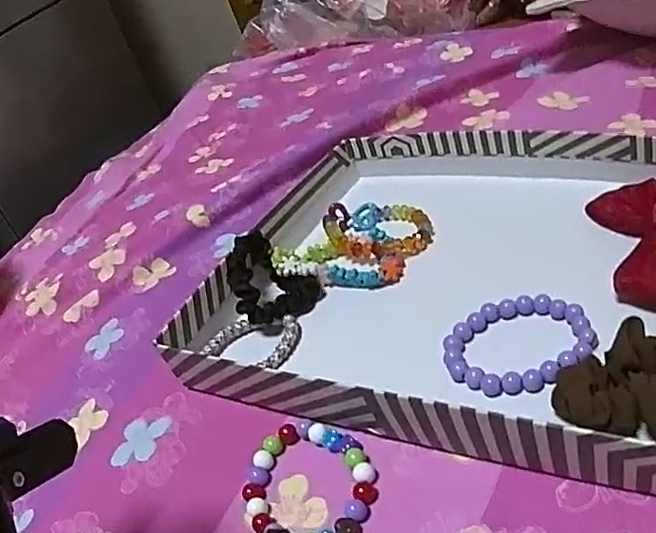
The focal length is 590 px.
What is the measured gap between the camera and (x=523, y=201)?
0.36 meters

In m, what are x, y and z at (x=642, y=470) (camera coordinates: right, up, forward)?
(0.109, -0.069, 0.172)

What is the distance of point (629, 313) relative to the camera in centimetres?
25.7

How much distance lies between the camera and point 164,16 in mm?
1682

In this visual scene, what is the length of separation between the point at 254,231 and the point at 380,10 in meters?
0.73

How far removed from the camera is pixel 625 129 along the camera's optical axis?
409 mm

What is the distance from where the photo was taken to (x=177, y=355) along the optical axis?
1.021 feet

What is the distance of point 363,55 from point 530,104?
40.0 cm

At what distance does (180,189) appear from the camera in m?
0.63

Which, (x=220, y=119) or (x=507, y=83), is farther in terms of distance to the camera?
(x=220, y=119)

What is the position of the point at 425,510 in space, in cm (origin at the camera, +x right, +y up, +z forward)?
(3.8, -9.8, 21.7)

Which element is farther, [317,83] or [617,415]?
[317,83]

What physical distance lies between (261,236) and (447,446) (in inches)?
7.69

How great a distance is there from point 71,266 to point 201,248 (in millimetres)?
207

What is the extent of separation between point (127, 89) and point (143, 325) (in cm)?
126.3

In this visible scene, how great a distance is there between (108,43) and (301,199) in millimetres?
1275

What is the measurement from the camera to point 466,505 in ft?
0.69

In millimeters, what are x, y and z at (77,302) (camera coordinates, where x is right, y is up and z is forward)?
(-221, -22, 478)

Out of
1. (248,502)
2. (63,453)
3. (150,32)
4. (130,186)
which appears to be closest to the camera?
(63,453)

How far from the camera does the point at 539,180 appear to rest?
0.38 metres

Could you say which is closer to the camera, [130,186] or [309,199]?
[309,199]

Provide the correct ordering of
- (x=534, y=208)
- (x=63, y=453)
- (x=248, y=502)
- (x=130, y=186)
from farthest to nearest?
(x=130, y=186) → (x=534, y=208) → (x=248, y=502) → (x=63, y=453)

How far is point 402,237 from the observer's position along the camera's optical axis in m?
0.38
